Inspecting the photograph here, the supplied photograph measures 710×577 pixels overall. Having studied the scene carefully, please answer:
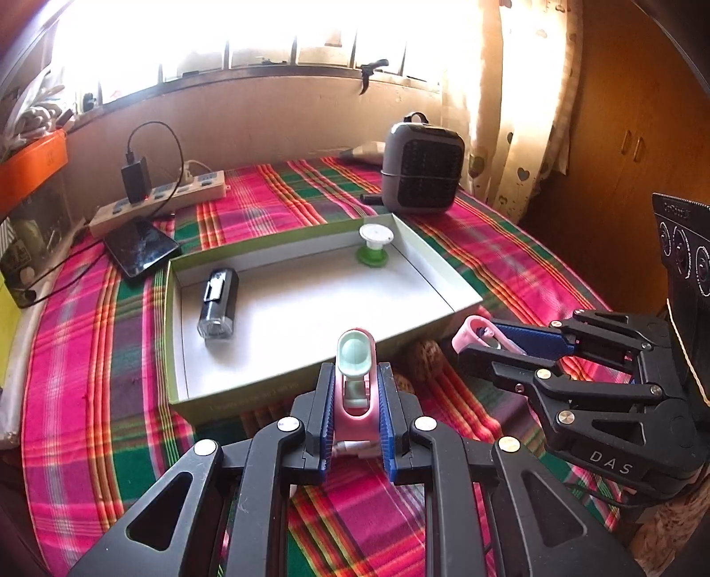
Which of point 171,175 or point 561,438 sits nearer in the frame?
point 561,438

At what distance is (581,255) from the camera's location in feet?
2.52

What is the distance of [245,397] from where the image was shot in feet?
0.49

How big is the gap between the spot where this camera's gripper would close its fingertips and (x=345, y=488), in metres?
0.08

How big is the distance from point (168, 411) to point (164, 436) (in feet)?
0.06

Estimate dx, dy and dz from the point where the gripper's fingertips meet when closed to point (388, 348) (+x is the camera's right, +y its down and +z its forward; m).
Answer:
(0.023, -0.003, 0.054)

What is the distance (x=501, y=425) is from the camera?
16.9 centimetres

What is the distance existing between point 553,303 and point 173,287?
415 millimetres

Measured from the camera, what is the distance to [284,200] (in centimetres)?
37.7

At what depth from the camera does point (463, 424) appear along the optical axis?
6.73 inches

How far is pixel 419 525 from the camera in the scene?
120mm

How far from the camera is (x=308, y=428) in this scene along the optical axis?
0.255 ft

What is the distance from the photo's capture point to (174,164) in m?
0.41

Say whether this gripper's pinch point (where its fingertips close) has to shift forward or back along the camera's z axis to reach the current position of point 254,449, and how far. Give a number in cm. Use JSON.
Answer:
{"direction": "back", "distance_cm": 6.5}

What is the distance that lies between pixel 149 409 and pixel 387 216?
294 mm

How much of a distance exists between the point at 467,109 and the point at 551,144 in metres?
0.51

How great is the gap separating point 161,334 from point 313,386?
0.14m

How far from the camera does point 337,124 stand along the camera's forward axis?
1.753 ft

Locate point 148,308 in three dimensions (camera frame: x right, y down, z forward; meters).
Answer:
(-0.198, 0.006, 0.209)

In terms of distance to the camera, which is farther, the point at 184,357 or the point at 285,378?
the point at 184,357

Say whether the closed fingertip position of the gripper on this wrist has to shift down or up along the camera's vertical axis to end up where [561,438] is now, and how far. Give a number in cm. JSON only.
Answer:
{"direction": "down", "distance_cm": 1.7}

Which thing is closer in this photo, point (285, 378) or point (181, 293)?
point (285, 378)

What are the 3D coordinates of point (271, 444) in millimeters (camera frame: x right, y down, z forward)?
(-24, 41, 68)

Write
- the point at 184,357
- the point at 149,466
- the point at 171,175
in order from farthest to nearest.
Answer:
1. the point at 171,175
2. the point at 184,357
3. the point at 149,466

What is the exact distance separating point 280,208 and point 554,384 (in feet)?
1.19

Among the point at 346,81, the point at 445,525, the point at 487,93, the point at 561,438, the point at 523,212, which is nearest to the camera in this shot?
the point at 445,525

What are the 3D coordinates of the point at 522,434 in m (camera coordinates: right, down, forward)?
(0.129, 0.102, 0.164)
